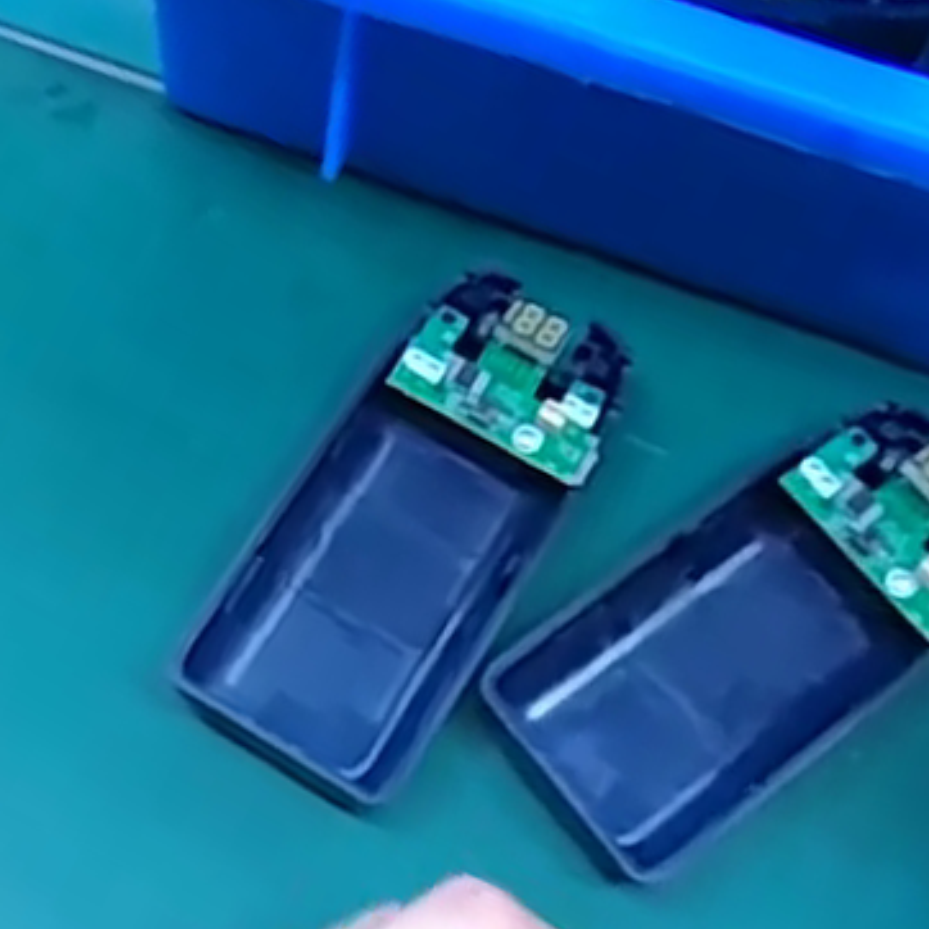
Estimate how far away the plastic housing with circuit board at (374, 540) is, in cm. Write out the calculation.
Opposite edges: (561, 312), (269, 759)
True size ≈ 9.7 cm
Apparent size = √((561 - 269)² + (759 - 312)²) = 534 px
Focal length ≈ 1670 px
Depth = focal length · true size / apparent size = 1670 · 9.7 / 534 = 30.3 cm
